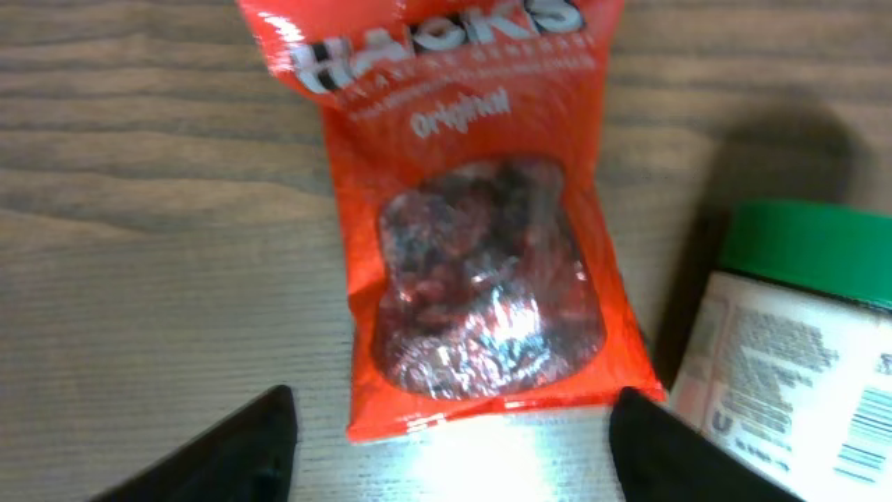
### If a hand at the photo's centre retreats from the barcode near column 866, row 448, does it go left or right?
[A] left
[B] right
A

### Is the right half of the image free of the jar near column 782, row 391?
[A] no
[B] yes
A

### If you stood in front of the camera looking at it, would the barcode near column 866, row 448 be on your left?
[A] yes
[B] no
A

